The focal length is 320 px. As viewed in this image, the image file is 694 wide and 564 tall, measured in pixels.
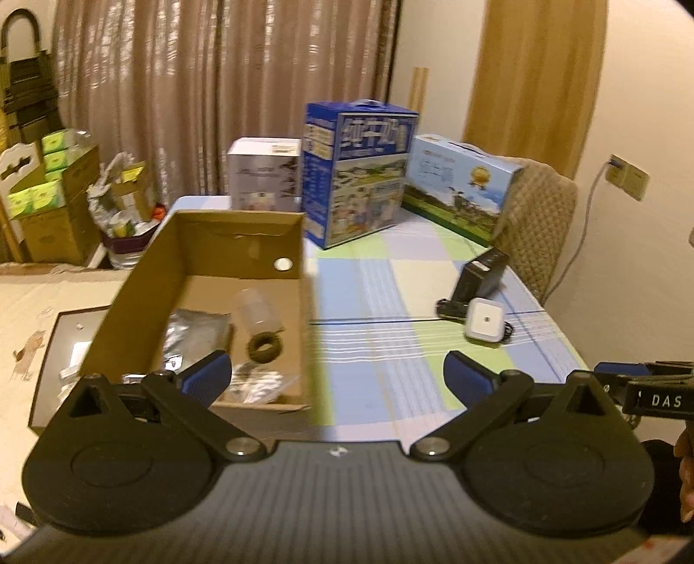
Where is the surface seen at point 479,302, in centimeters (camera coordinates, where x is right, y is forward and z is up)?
(22.5, 48.6, -4.6)

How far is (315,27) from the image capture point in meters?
1.20

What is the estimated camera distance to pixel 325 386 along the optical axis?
1.299ft

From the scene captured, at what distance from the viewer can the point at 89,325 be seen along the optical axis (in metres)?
0.64

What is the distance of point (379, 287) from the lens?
57.8cm

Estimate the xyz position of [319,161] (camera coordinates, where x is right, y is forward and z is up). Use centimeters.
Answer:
(-3.7, 56.7, 20.7)

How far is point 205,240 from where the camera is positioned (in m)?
0.50

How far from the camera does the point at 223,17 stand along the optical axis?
1.07m

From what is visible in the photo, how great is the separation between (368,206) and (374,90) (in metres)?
1.06

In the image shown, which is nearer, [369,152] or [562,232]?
[369,152]

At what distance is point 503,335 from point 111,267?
1.37 meters

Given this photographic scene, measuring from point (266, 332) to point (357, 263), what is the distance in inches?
10.04

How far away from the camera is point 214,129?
142.6cm

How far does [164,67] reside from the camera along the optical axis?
1182 millimetres

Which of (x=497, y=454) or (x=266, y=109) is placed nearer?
(x=497, y=454)

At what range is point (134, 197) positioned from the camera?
3.245ft

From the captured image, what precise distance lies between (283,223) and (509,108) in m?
0.75

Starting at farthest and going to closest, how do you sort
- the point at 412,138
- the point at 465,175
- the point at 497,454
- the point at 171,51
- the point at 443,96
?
the point at 171,51 > the point at 443,96 > the point at 465,175 > the point at 412,138 > the point at 497,454

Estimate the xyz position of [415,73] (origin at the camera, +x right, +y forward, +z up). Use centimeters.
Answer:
(29.4, 105.0, 77.6)

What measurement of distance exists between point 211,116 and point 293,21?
628 mm

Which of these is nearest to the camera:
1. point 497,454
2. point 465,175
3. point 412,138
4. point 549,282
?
point 497,454

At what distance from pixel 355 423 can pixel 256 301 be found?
0.23 metres
